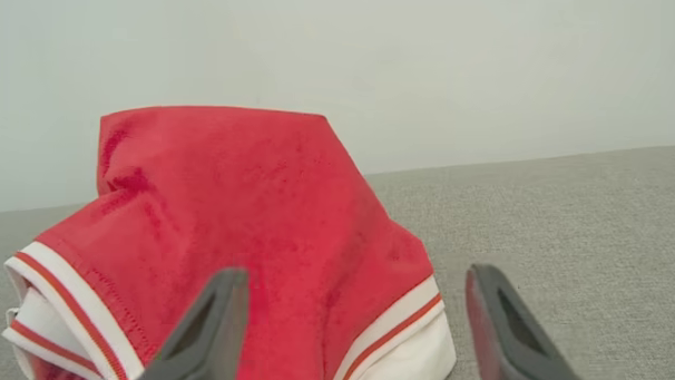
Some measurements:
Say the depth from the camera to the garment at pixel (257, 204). The camera is 25 cm from the garment at pixel (257, 204).
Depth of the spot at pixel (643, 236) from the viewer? About 33 cm from the camera.
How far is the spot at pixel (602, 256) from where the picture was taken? 32 cm, roughly.
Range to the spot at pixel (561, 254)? It's about 33 cm away.
